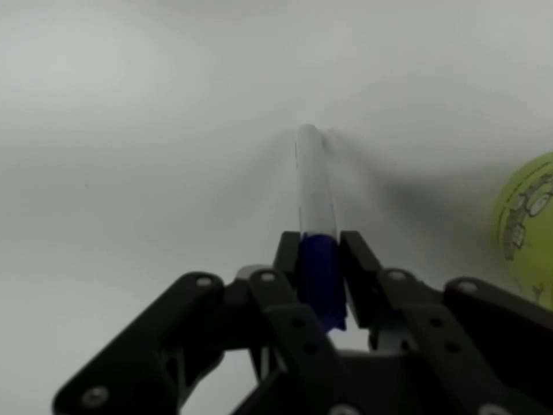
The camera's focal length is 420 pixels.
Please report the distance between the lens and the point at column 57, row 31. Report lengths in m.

0.281 m

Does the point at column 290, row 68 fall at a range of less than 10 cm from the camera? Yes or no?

no

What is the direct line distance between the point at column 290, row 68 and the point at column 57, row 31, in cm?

16.4 cm

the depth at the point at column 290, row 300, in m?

0.115 m

